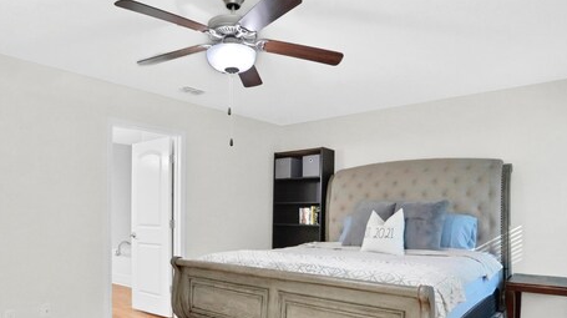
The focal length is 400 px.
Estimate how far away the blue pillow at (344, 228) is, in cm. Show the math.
Edge pixels: (351, 215), (341, 244)
Real span ≈ 30.6 cm
Apparent span = sqrt((351 - 341)^2 + (244 - 215)^2) = 31 px
Depth = focal length * real span / apparent span = 400 * 30.6 / 31 = 394.8 cm
